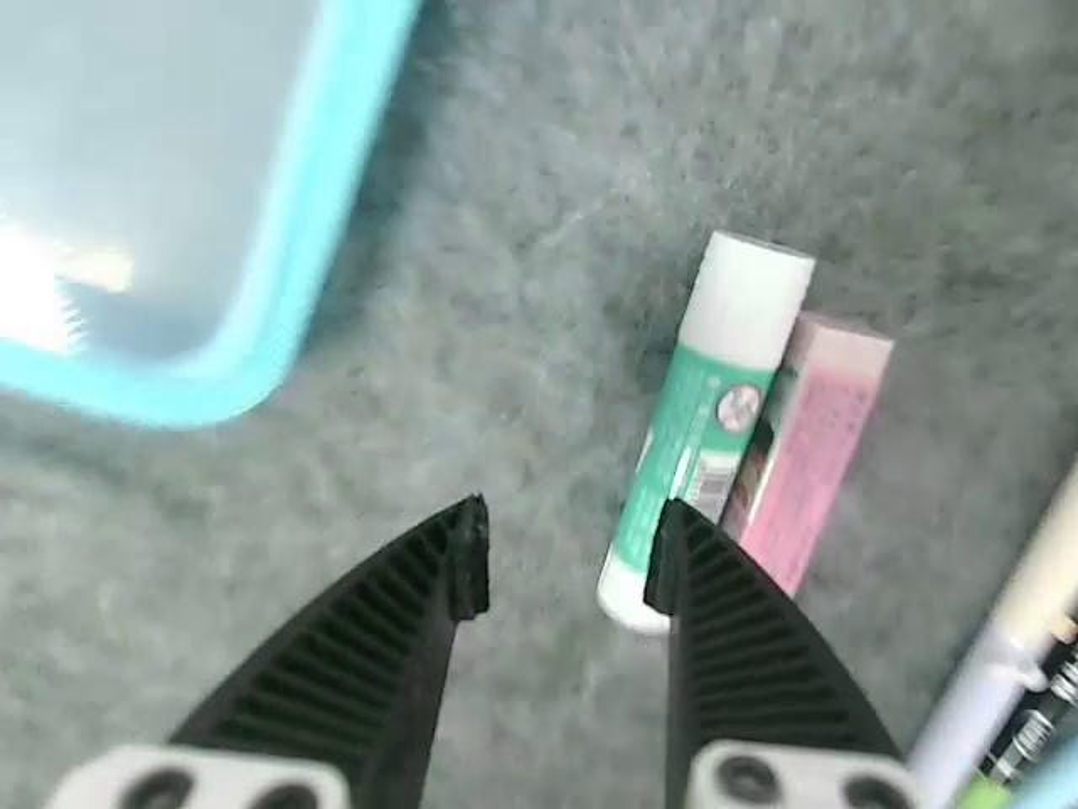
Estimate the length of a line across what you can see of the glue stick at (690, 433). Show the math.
Real size: about 1.9 cm
Opposite edges: (651, 420), (745, 451)
Size in pixels = sqrt((745 - 651)^2 + (451 - 420)^2) = 99 px
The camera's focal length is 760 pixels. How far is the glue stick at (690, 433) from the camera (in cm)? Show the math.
Distance = focal length * real size / size in pixels = 760 * 1.9 / 99 = 14.6 cm
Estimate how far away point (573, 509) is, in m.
0.173
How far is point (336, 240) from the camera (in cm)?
15.3
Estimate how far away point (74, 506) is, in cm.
16.8
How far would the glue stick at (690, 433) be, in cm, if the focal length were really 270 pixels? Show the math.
Distance = focal length * real size / size in pixels = 270 * 1.9 / 99 = 5.2 cm
